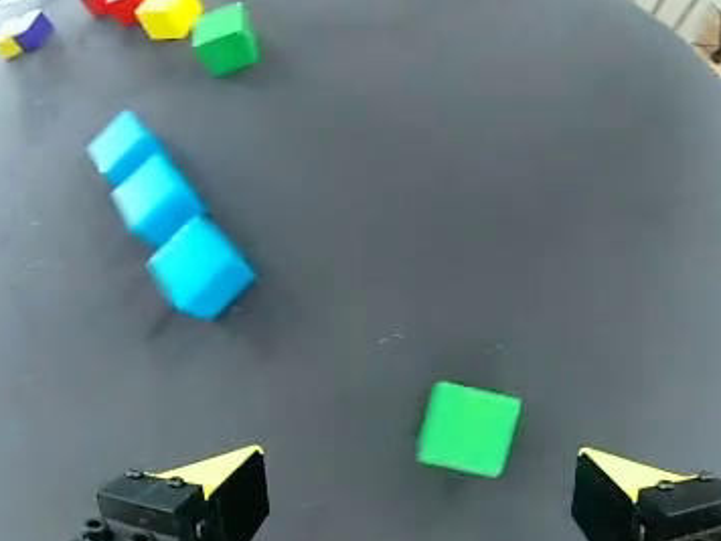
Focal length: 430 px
(1) Please tell me the depth of the green cube near <472, 428> as seen from the camera.
Solution: Roughly 14.4cm.
(2) Quick one: depth of the spot at <233, 495>?
Solution: Roughly 8.6cm.
(3) which is deeper the spot at <515, 227> or the spot at <280, 15>
Solution: The spot at <280, 15>.
